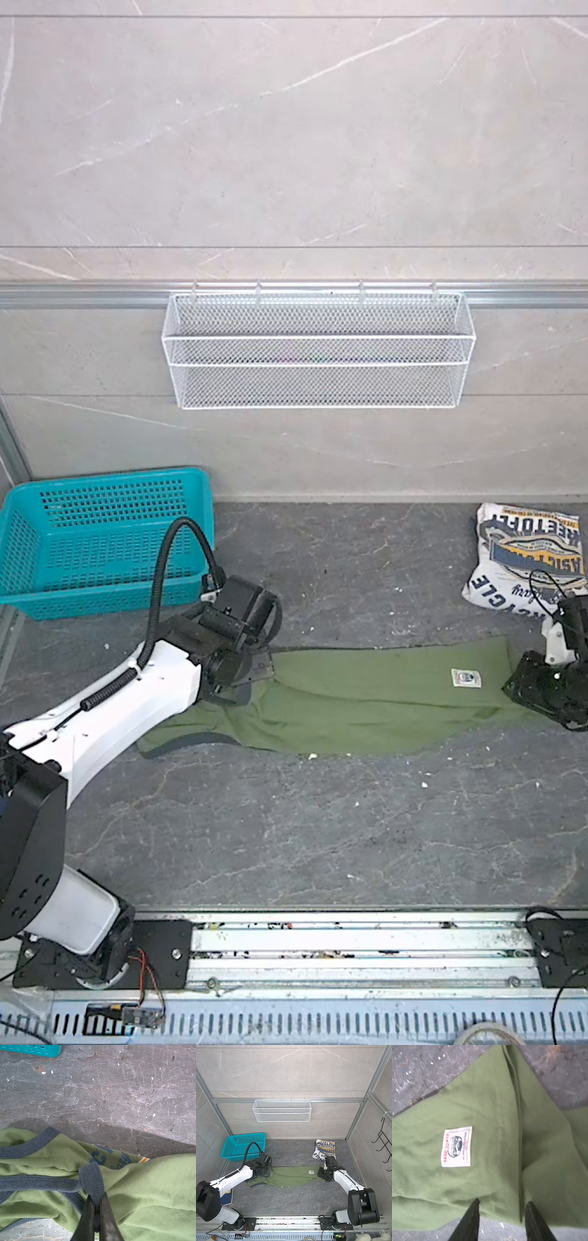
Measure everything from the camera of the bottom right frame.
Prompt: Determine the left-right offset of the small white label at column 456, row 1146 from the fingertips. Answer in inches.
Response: Close to 2.0 inches left.

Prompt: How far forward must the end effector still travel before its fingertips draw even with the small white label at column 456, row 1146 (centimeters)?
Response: That'd be 6.5 centimeters.

